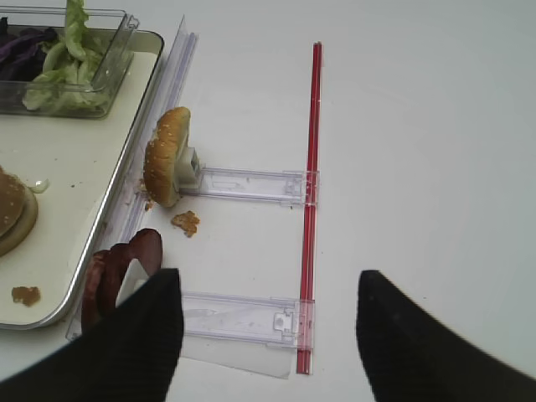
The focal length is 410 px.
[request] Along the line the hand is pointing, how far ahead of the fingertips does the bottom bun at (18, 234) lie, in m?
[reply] 0.222 m.
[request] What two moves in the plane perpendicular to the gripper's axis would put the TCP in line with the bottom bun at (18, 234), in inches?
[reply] 8.6 in to the left and 3.7 in down.
